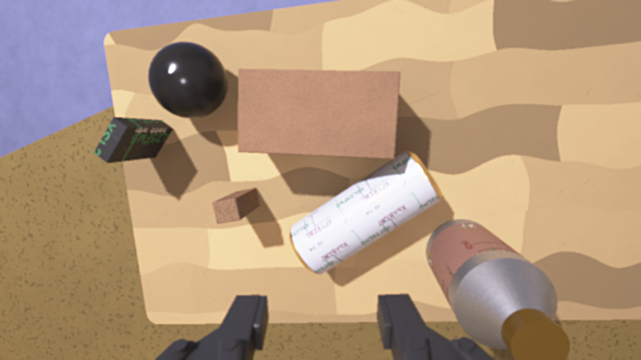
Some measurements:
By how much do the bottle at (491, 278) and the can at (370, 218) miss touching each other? 29 mm
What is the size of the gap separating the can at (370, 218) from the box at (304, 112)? 4 mm
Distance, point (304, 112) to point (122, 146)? 163 mm
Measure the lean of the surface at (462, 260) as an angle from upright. 0 deg
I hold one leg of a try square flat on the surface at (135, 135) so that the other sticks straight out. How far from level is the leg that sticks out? 0 deg
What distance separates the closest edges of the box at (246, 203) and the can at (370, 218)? 40 mm
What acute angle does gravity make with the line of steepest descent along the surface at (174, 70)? 80 deg
